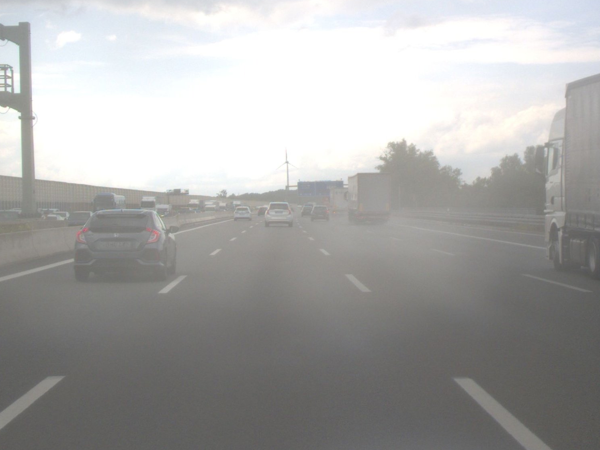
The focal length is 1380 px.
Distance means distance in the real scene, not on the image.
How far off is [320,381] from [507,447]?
3.42 m

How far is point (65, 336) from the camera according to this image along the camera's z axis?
1560 centimetres

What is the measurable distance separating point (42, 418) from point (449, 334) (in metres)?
7.15

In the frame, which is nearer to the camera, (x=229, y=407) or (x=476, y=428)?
(x=476, y=428)

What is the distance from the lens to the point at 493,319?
17.9 metres

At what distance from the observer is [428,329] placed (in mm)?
16530

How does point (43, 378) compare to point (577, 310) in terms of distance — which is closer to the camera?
point (43, 378)

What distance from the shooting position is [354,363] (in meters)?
13.2

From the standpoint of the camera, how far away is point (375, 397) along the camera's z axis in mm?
10782

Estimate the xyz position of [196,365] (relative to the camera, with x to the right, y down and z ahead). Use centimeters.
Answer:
(-97, 131, 1288)

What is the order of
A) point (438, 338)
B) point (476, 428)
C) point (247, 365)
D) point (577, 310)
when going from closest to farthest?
point (476, 428) < point (247, 365) < point (438, 338) < point (577, 310)

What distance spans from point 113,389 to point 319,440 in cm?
283

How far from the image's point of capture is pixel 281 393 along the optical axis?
36.2 feet

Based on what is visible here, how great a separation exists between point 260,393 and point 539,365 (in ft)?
10.6

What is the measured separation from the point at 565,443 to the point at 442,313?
33.7 ft

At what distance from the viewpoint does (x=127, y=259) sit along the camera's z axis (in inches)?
976

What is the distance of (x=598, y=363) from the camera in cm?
1313

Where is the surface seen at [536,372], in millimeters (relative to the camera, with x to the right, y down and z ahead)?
(2129, 1319, 12400)

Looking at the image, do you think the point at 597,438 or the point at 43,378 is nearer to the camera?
the point at 597,438

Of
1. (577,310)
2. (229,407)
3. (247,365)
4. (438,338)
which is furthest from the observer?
(577,310)

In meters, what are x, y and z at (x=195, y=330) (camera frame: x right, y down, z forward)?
(-1.25, 1.25, 16.41)

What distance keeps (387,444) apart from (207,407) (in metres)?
1.99

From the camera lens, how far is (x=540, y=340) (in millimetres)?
15276
